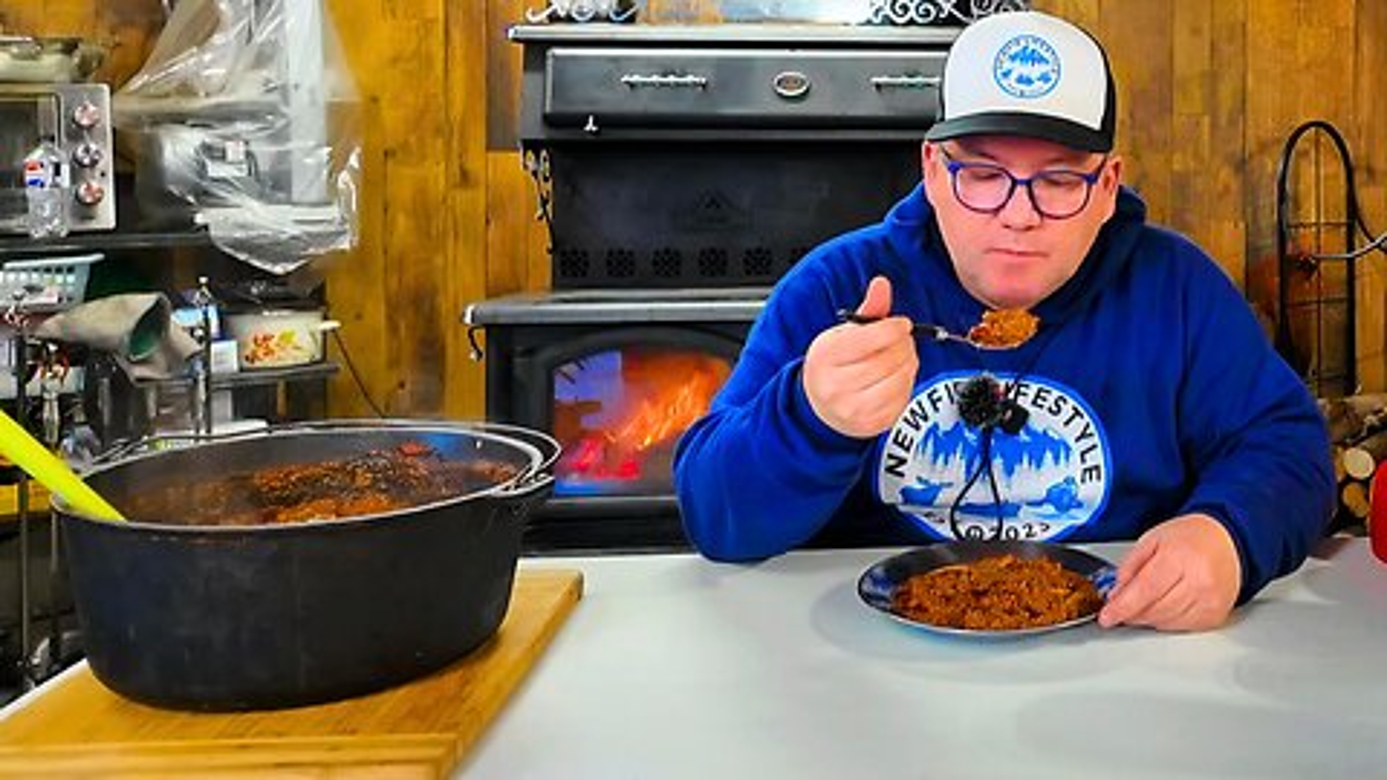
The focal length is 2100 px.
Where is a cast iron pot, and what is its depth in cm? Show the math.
Location: (299, 573)
Opposite edges: (79, 613), (547, 492)
Size in pixels = √((547 - 79)² + (613 - 492)²) = 483 px
Physical size ≈ 37.9 cm
Depth = focal length · physical size / size in pixels = 2100 · 37.9 / 483 = 164.8 cm
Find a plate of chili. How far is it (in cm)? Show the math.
Location: (989, 587)
Opposite edges: (859, 587), (1111, 587)
Size in pixels = 1111 - 859 = 252 px
Physical size ≈ 22.9 cm
Depth = focal length · physical size / size in pixels = 2100 · 22.9 / 252 = 190.8 cm
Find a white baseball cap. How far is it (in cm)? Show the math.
Location: (1027, 82)
Opposite edges: (946, 73), (1116, 93)
Size in pixels = √((1116 - 946)² + (93 - 73)²) = 171 px
Physical size ≈ 17.7 cm
Depth = focal length · physical size / size in pixels = 2100 · 17.7 / 171 = 217.4 cm
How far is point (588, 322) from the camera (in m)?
3.408
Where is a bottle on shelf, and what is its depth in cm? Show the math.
Location: (47, 192)
Opposite edges: (44, 140), (50, 235)
Size in pixels = √((50 - 44)² + (235 - 140)²) = 95 px
Physical size ≈ 16.4 cm
Depth = focal length · physical size / size in pixels = 2100 · 16.4 / 95 = 362.5 cm
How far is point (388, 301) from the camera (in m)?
4.058
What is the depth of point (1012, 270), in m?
2.215
